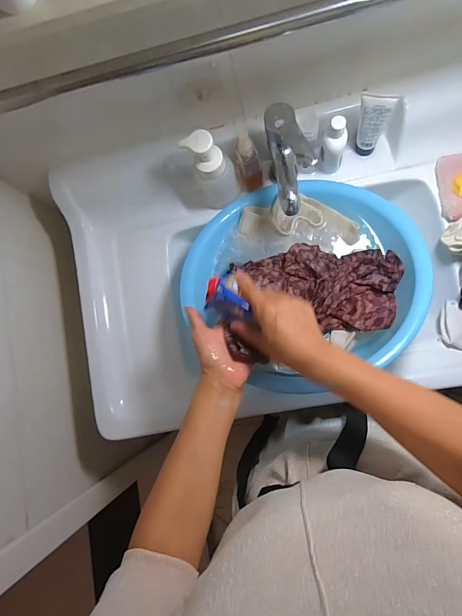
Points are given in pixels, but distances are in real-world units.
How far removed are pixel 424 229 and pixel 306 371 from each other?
0.416 meters

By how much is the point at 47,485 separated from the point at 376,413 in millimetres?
586

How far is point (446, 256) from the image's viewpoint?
58.1 cm

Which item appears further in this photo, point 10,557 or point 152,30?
point 10,557

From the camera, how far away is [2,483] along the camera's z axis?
54.3cm

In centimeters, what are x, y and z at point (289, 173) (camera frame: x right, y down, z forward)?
(9.0, -20.1, 51.9)

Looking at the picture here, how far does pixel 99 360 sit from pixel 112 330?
57 millimetres

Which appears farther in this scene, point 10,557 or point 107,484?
point 107,484

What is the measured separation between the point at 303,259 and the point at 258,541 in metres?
0.432

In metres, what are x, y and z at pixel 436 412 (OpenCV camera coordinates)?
(0.197, 0.100, 0.318)

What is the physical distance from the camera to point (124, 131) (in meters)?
0.774

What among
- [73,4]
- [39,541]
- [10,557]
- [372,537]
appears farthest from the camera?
[39,541]

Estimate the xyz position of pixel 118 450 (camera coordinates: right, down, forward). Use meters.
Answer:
(-0.254, 0.326, 0.800)

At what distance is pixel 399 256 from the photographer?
1.766 feet

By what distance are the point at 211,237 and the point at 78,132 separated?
1.219 feet

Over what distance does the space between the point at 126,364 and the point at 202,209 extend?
1.050ft

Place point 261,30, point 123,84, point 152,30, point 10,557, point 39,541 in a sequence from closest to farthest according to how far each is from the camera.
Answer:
1. point 261,30
2. point 152,30
3. point 10,557
4. point 39,541
5. point 123,84

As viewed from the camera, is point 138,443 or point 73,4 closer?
point 73,4

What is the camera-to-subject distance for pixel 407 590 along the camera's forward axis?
184 mm

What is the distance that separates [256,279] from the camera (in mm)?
505

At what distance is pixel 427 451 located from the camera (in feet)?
1.062

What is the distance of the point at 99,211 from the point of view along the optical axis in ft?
2.117

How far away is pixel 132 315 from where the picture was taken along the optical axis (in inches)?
26.11
